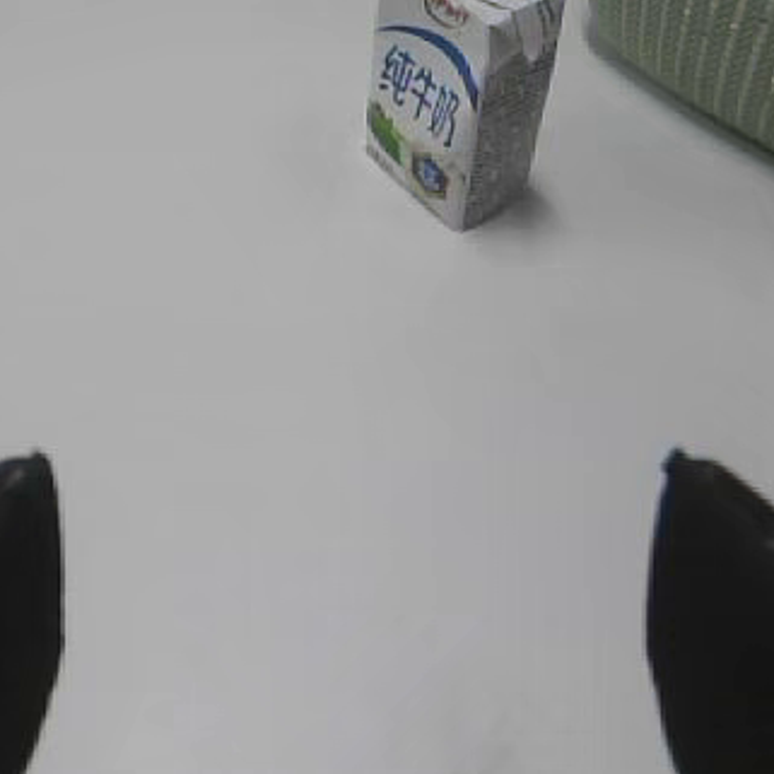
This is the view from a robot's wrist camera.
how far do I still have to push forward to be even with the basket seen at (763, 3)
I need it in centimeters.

I'd say 38.0cm.

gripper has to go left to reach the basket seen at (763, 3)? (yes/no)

no

